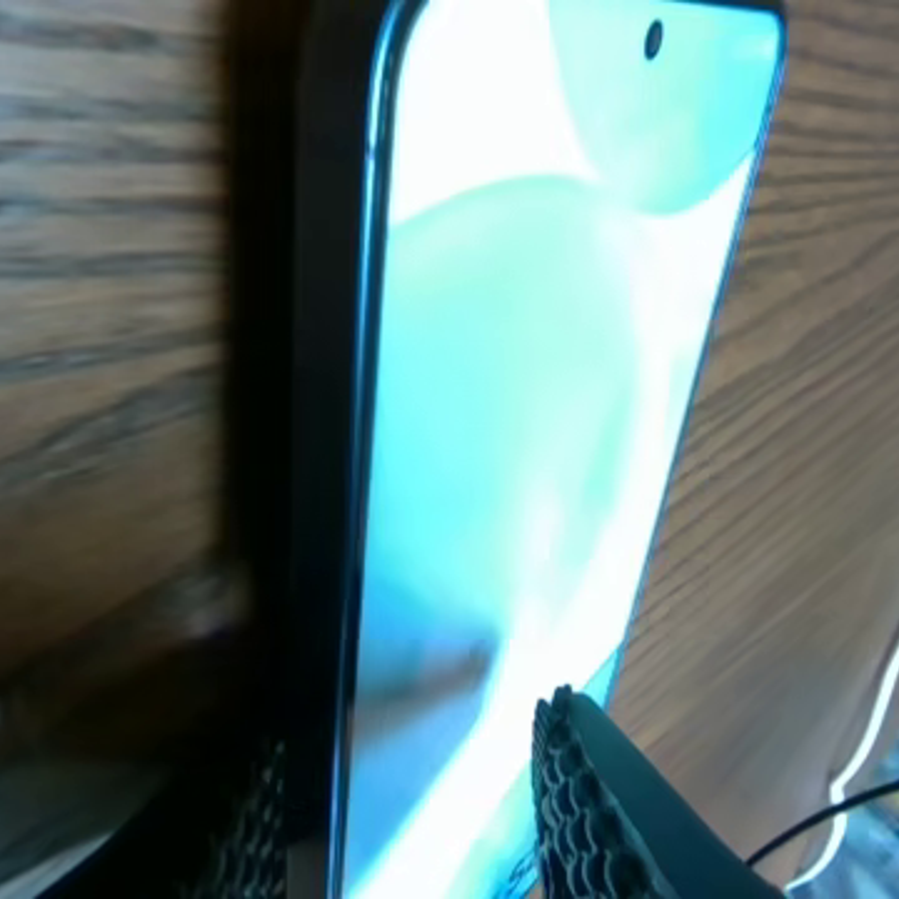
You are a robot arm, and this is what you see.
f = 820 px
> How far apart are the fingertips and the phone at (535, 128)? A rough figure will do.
7 cm
